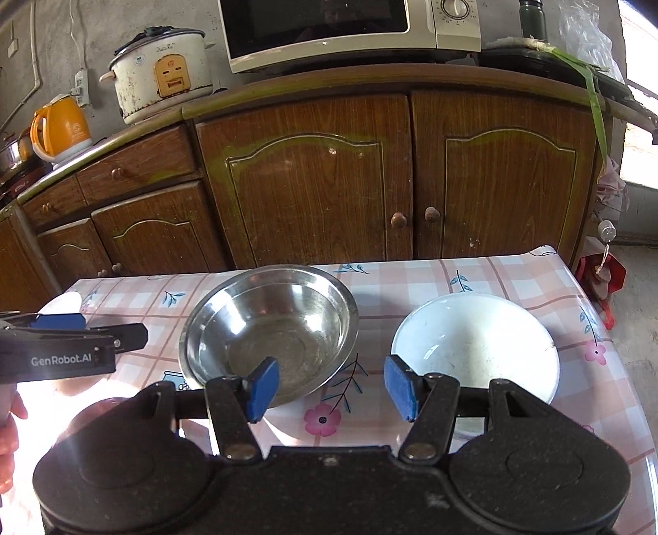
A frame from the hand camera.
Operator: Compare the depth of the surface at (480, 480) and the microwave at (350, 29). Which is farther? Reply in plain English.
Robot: Depth comparison of the surface at (480, 480) and the microwave at (350, 29): the farther is the microwave at (350, 29).
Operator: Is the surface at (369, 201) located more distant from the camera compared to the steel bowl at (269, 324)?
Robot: yes
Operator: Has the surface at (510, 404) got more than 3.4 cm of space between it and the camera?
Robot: yes
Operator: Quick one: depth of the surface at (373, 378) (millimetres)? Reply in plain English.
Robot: The distance from the camera to the surface at (373, 378) is 273 mm.
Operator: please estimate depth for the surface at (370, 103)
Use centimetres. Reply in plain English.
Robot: The range from the camera to the surface at (370, 103) is 41.4 cm.
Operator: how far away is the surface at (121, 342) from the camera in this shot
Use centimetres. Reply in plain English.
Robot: Looking through the camera, the surface at (121, 342) is about 17.1 cm away.
